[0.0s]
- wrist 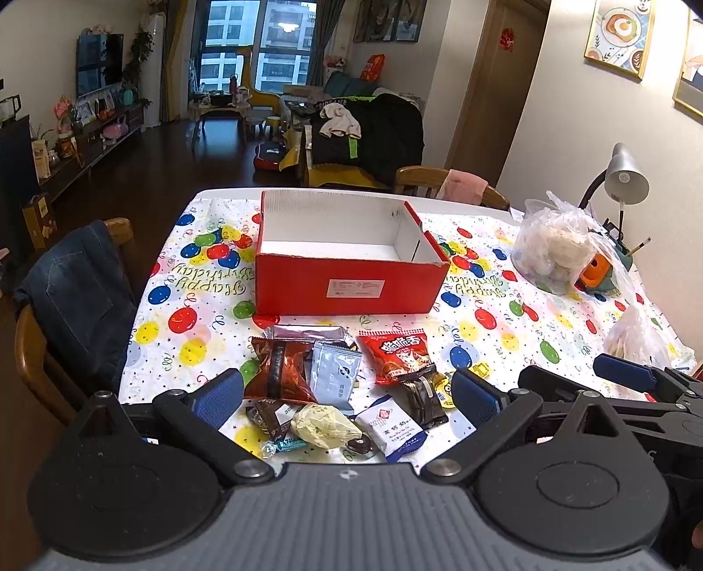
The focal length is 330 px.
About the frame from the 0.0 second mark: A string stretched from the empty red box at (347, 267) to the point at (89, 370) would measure 0.51 meters.
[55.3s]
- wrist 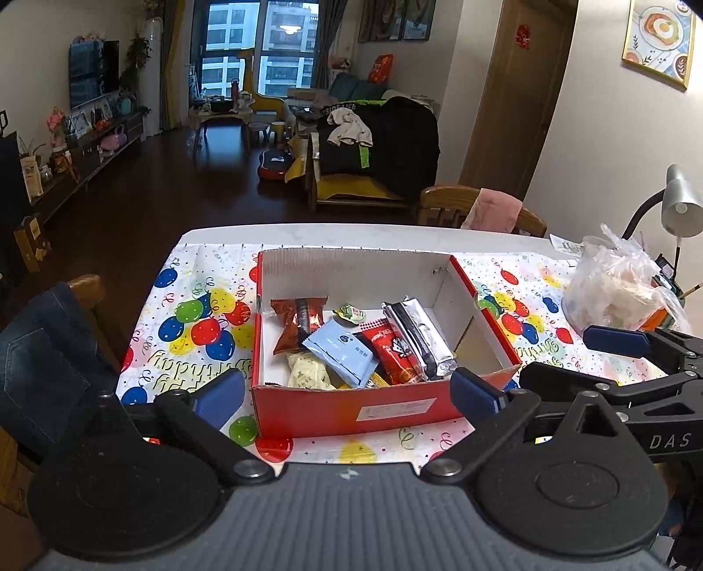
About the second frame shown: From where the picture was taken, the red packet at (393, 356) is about 0.38 meters away.
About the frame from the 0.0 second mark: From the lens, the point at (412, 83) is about 2.24 meters away.
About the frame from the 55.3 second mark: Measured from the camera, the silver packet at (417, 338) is 0.38 meters away.
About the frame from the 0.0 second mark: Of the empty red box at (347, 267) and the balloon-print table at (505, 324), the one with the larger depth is the balloon-print table.
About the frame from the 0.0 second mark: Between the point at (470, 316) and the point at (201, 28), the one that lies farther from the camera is the point at (201, 28).
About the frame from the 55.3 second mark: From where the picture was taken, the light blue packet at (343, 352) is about 0.38 meters away.
